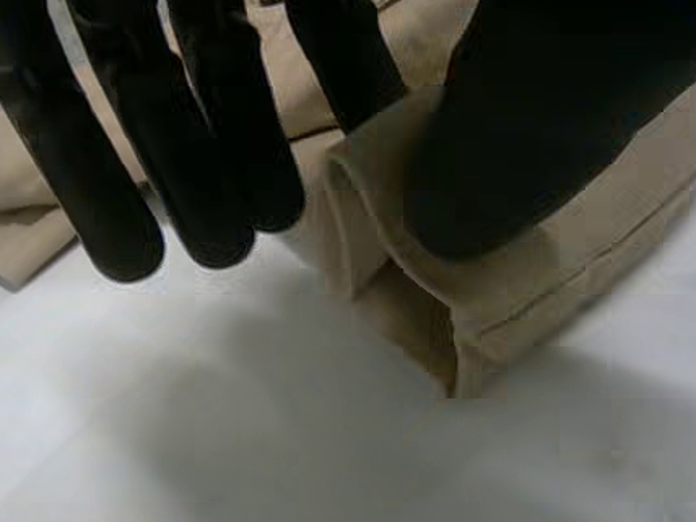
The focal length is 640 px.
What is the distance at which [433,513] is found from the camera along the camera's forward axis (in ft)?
0.469

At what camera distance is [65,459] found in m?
0.172

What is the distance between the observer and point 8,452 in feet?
0.588

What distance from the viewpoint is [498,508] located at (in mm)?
142

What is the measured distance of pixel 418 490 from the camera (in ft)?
0.487

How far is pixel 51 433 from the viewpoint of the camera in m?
0.181

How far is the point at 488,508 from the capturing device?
0.142 m

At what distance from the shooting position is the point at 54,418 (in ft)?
0.611
